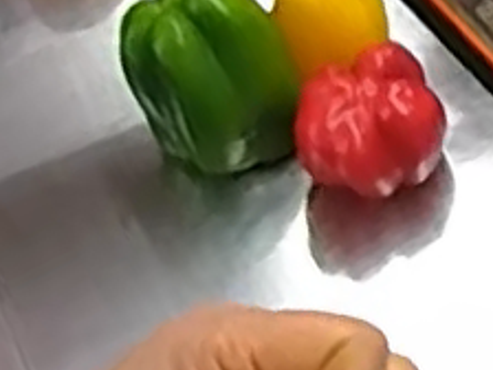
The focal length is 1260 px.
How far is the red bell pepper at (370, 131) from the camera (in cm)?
76.6
